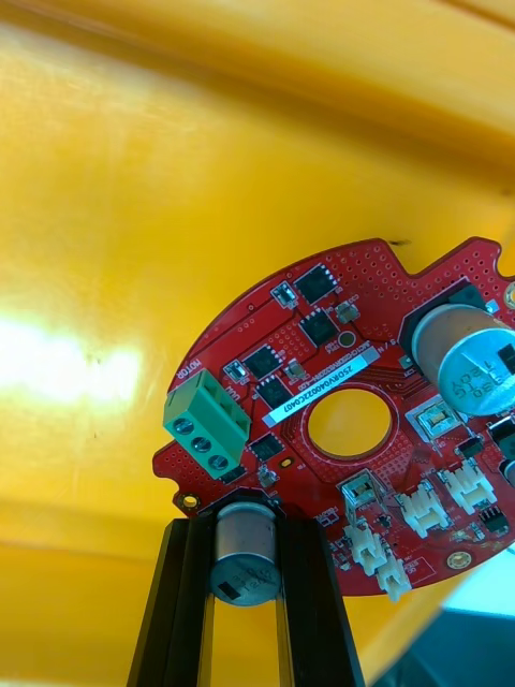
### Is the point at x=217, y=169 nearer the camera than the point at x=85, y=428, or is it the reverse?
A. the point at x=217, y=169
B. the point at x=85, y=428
A.

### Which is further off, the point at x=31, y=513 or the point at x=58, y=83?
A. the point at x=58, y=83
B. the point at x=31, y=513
B.

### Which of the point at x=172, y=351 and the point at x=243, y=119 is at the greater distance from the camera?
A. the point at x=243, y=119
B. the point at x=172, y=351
B.

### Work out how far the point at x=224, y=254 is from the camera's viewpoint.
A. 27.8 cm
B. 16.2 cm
B.

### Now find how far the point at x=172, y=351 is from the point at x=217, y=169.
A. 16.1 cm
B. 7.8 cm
B.

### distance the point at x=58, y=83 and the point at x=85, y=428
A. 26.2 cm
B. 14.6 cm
B.

